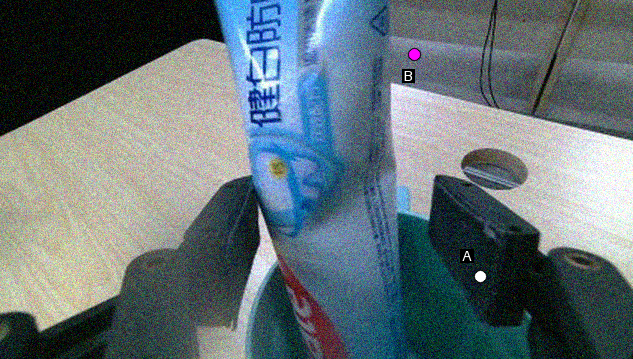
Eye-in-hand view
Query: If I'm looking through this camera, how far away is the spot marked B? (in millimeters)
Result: 1415 mm
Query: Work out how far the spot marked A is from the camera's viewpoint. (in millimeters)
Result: 76 mm
